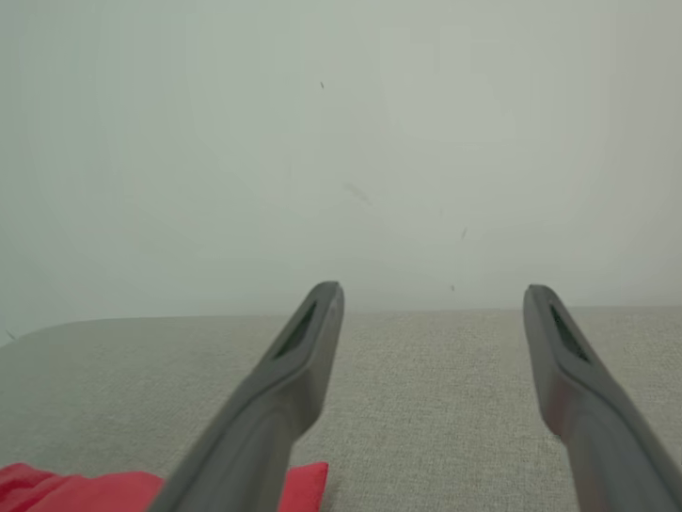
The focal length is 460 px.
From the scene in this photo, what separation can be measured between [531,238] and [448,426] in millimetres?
408

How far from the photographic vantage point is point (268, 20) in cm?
62.4

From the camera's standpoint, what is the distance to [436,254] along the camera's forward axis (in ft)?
2.284

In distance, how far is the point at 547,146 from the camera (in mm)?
568

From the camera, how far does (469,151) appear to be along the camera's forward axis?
608 mm

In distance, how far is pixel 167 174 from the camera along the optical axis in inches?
31.42

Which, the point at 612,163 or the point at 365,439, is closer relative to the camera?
the point at 365,439

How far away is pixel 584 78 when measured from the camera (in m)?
0.516

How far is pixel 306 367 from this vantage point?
0.087 metres

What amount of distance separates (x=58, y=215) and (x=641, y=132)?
3.159 feet

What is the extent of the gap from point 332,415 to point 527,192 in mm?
418

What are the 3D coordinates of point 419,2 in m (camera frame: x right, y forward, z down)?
(0.094, 0.551, -0.315)

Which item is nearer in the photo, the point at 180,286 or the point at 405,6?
the point at 405,6

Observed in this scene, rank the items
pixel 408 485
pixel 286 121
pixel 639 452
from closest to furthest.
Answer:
pixel 639 452 < pixel 408 485 < pixel 286 121

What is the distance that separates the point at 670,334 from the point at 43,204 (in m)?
0.992

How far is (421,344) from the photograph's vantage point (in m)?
0.405

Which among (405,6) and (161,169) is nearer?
(405,6)

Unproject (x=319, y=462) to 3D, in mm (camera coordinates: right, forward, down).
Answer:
(-12, 289, 122)

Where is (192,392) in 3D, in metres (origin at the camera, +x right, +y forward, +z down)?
(-0.119, 0.420, 0.112)

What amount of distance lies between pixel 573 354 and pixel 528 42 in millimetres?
555

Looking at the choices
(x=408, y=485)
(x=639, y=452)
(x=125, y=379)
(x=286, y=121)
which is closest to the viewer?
(x=639, y=452)

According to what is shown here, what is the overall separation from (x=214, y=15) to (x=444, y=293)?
512 mm

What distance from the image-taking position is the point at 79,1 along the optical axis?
71.7 cm
